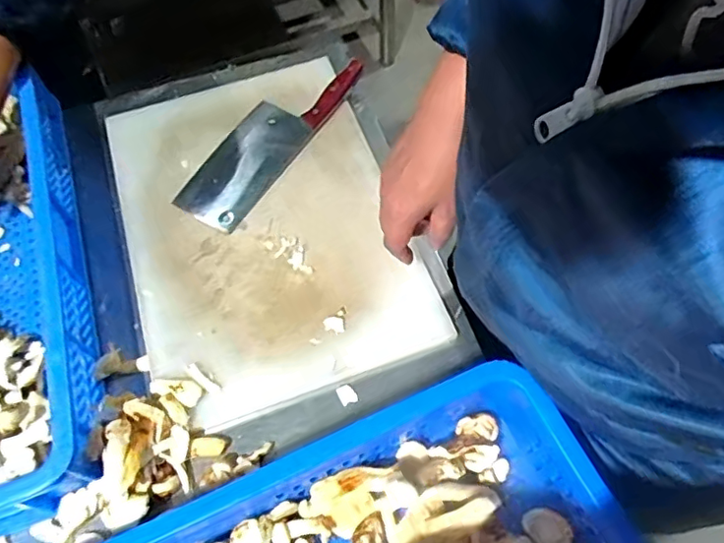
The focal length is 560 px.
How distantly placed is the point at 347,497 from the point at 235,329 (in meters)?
0.211

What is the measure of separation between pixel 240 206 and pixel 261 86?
195 mm

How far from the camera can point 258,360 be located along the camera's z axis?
1.917 feet

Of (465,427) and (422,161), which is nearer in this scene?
(422,161)

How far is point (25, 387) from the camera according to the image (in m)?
0.569

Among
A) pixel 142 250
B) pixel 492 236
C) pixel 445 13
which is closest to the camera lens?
pixel 492 236

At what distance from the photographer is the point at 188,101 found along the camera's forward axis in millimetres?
759

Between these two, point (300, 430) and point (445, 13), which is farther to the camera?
point (300, 430)

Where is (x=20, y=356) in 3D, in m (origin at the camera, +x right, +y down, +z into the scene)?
(-0.363, 0.090, 0.595)

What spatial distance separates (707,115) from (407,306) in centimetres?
47.0

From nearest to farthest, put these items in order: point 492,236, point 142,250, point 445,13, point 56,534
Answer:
point 492,236 → point 445,13 → point 56,534 → point 142,250

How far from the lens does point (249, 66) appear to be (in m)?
0.807

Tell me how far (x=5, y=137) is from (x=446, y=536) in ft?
2.396

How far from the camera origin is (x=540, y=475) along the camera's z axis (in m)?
0.511

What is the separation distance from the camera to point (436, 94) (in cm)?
45.9

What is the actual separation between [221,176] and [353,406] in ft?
1.095

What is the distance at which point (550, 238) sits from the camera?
0.806ft

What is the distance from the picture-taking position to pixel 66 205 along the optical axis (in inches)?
27.86

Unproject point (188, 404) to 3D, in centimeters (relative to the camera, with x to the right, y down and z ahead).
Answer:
(-17.3, 13.3, 55.9)

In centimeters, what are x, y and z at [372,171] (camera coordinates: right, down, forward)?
(1.3, -12.4, 69.8)

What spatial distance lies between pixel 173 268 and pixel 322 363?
21.1cm

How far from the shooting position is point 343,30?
68.57 inches

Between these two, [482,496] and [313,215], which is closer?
[482,496]
